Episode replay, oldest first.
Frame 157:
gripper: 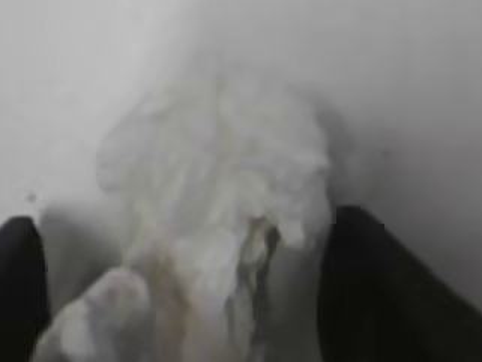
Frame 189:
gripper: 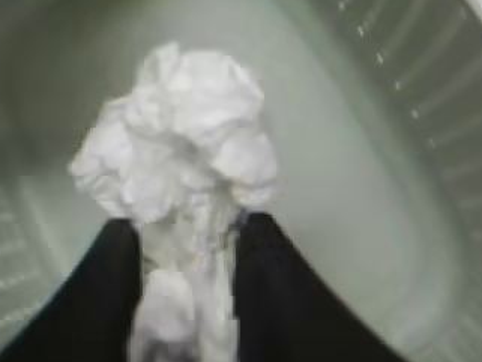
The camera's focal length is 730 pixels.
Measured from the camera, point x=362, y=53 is 28.1 centimeters away.
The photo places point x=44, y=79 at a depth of 31.1 centimeters.
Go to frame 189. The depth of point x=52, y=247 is 30.2 centimeters.
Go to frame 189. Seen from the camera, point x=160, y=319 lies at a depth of 11.2 centimeters.
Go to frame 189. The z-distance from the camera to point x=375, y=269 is 29.2 centimeters.
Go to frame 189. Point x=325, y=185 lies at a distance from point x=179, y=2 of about 9.9 centimeters.
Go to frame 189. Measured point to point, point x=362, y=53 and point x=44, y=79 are 13.4 centimeters apart.
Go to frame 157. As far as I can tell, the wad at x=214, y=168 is 10.9 centimeters from the camera.
